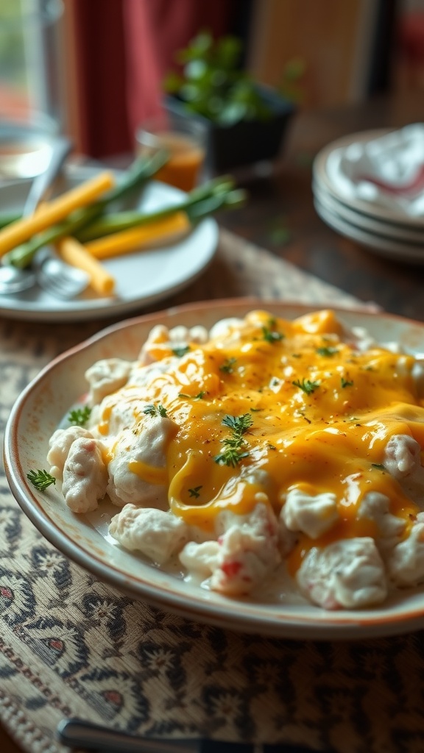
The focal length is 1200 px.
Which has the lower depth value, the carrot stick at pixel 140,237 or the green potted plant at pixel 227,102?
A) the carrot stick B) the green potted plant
A
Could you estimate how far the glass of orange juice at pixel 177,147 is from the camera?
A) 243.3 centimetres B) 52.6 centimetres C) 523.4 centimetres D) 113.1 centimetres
D
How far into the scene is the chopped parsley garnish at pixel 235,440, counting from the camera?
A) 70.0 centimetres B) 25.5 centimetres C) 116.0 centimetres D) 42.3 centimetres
A
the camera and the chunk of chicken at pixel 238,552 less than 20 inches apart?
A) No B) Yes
A
